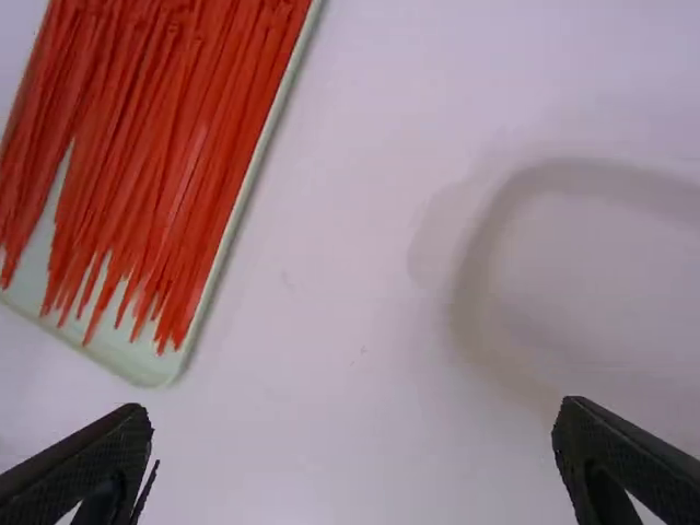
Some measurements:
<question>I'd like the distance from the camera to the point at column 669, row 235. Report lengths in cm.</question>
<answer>23.7</answer>
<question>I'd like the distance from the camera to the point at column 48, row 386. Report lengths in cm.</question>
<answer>36.6</answer>
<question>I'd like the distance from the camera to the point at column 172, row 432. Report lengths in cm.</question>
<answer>32.7</answer>
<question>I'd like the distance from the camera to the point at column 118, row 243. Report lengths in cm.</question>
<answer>34.6</answer>
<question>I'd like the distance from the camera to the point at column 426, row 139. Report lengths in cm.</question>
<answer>28.5</answer>
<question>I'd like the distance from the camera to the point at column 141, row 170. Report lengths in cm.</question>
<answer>34.4</answer>
